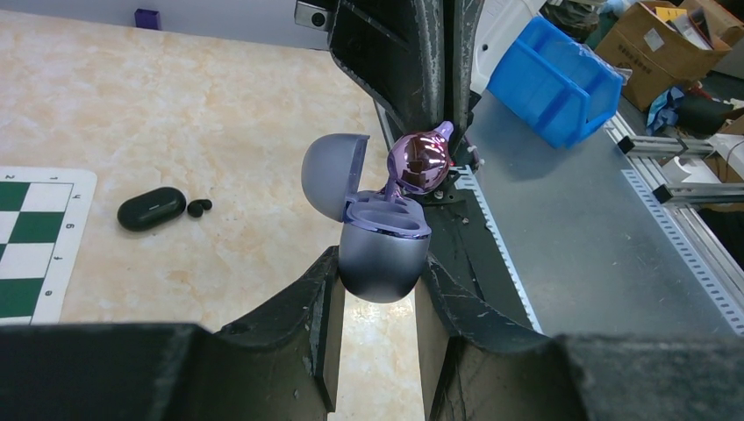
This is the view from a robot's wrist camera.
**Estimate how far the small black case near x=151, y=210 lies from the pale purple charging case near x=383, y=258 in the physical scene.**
37.7 cm.

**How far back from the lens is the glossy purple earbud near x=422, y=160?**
10.8 cm.

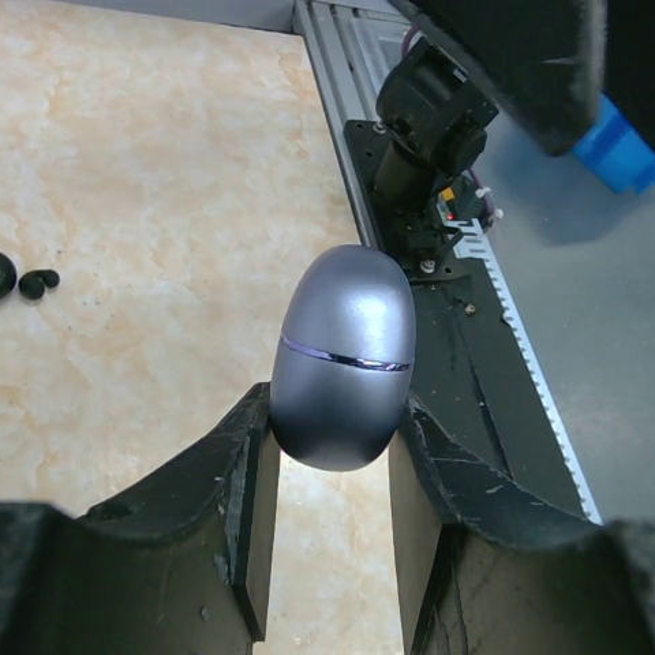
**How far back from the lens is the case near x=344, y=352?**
10.7 cm.

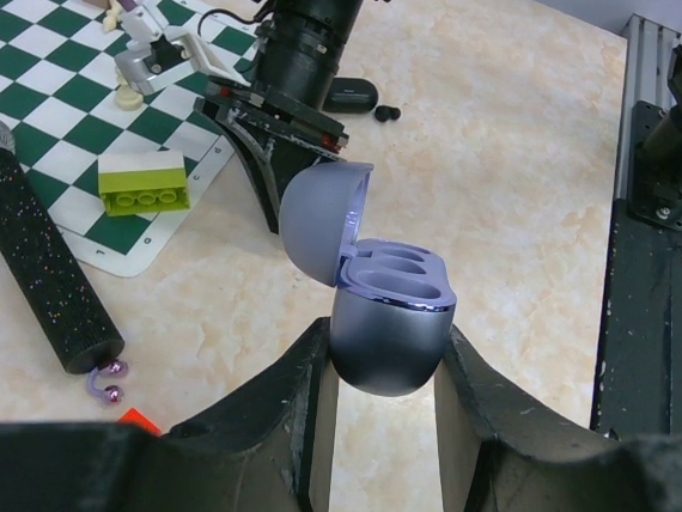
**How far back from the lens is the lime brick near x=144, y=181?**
40.4 cm.

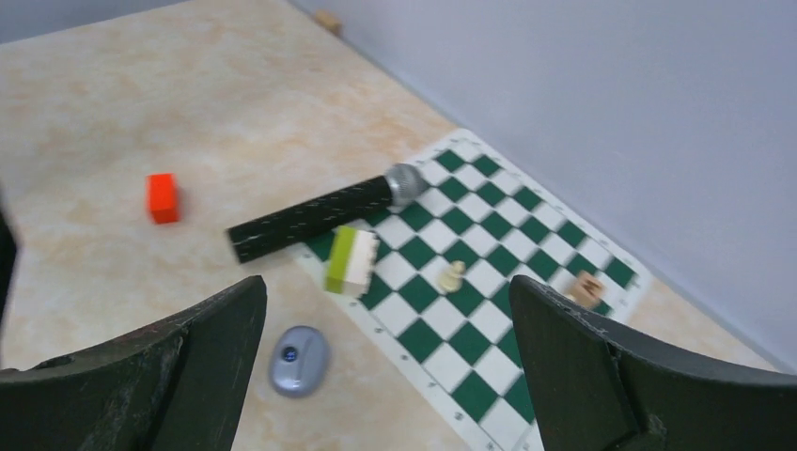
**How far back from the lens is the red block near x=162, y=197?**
42.4 cm.

